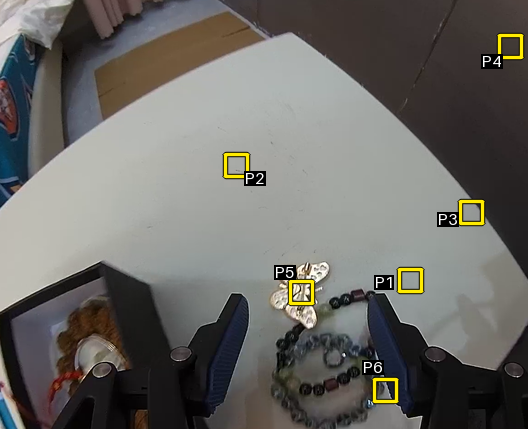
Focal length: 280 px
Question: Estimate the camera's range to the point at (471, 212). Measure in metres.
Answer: Approximately 0.176 m.

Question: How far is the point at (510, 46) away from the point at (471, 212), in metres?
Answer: Approximately 0.399 m.

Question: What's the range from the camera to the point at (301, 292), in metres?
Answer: Approximately 0.164 m.

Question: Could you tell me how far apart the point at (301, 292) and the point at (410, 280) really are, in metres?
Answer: Approximately 0.073 m.

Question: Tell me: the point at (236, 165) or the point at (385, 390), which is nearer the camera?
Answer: The point at (385, 390).

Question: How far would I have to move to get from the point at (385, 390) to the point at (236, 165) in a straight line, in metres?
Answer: Approximately 0.183 m.

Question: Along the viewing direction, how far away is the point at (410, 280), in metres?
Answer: Approximately 0.162 m.

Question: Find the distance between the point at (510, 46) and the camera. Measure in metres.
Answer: Approximately 0.274 m.

